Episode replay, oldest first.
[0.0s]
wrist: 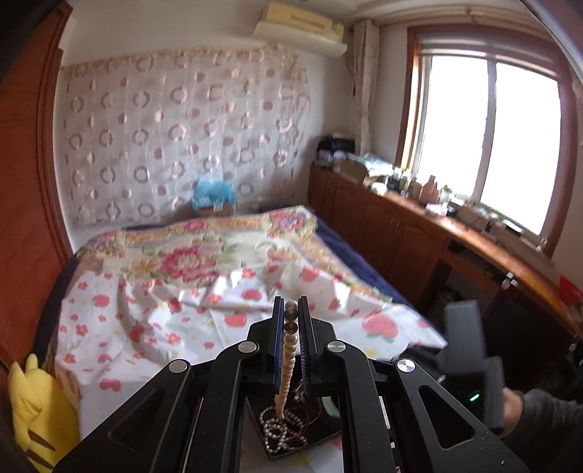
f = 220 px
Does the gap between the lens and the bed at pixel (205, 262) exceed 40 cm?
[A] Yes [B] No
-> A
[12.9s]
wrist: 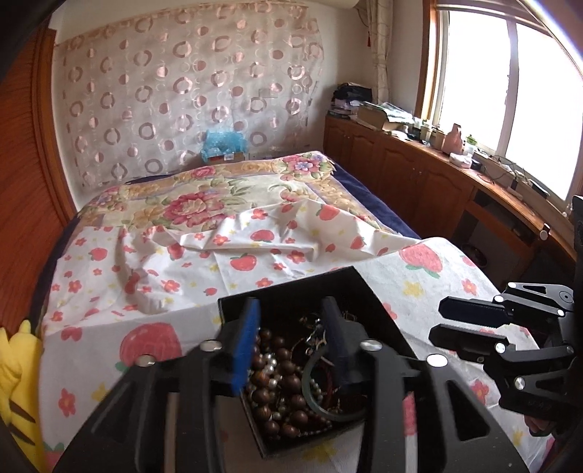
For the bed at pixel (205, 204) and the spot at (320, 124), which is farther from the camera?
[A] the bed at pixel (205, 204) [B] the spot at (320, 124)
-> B
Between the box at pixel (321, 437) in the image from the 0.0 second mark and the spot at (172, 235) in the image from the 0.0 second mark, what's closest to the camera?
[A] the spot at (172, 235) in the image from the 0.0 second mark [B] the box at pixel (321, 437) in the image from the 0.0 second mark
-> B
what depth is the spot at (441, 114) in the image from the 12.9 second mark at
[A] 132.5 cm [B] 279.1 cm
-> A
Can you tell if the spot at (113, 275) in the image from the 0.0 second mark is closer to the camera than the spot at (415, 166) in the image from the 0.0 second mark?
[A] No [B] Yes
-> B
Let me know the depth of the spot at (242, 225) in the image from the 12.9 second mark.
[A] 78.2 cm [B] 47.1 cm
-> A
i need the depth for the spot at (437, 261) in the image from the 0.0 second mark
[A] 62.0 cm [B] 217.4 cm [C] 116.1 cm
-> C
